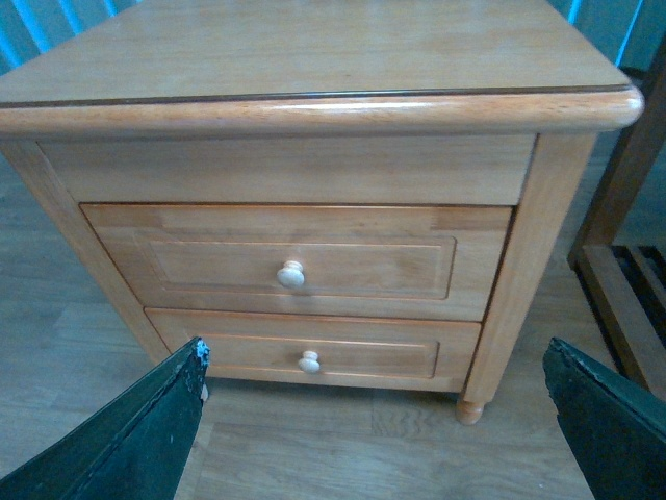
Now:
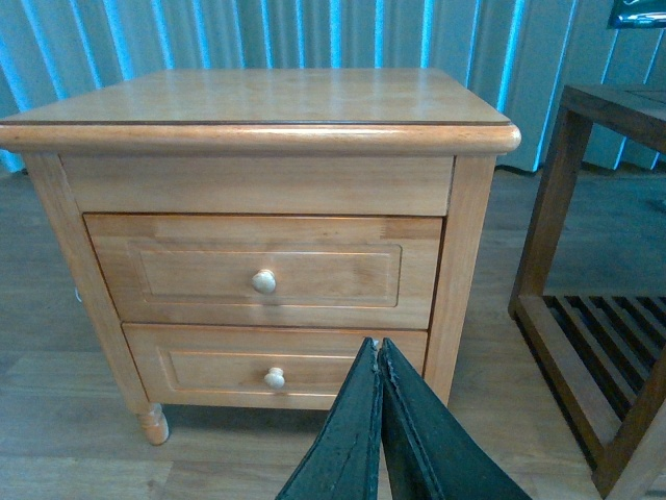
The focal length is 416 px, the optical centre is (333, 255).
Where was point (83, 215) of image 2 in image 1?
[80, 205]
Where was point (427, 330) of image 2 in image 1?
[481, 322]
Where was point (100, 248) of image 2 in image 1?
[105, 238]
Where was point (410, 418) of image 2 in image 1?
on the gripper
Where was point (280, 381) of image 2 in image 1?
[315, 366]
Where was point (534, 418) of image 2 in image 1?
hidden
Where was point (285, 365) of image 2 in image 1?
[320, 349]
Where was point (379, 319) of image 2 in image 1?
[425, 310]
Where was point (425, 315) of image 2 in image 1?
[480, 307]
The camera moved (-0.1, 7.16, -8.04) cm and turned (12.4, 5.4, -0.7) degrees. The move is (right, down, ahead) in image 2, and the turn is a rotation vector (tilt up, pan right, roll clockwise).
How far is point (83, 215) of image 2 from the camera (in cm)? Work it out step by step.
In image 1: (80, 205)
Lens distortion: small
With the camera's turn undone = (80, 205) rotated by (-12.4, -5.4, 0.7) degrees = (24, 292)
Disparity in y = 292 − 215 = 77 px
Pixels from centre = 292 − 255 = 37 px
Depth = (focal length × move down − pixels from centre × move ahead) / disparity = (416 × 7.16 − 37 × (-8.04)) / 77 = (2978.56 − (-297.48)) / 77 = 3276.04 / 77 = 42.5 cm
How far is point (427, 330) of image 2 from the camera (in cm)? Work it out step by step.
In image 1: (481, 322)
Lens distortion: small
With the camera's turn undone = (481, 322) rotated by (-12.4, -5.4, 0.7) degrees = (444, 417)
Disparity in y = 417 − 330 = 87 px
Pixels from centre = 417 − 255 = 162 px
Depth = (focal length × move down − pixels from centre × move ahead) / disparity = (416 × 7.16 − 162 × (-8.04)) / 87 = (2978.56 − (-1302.48)) / 87 = 4281.04 / 87 = 49.2 cm
